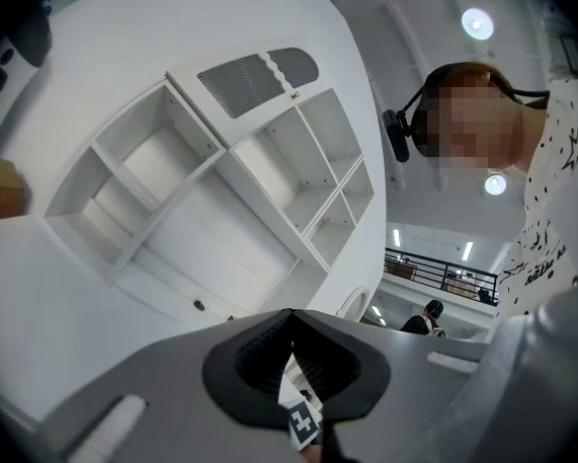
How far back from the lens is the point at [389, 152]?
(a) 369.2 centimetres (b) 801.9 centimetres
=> a
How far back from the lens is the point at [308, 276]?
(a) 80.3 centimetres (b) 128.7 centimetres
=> a
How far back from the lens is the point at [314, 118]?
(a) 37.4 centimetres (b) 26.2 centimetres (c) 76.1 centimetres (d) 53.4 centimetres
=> c
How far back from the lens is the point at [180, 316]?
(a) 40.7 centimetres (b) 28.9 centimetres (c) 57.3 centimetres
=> a
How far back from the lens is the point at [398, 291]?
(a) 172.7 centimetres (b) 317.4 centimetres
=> b
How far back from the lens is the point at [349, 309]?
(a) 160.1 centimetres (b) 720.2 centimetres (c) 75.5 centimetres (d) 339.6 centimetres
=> a
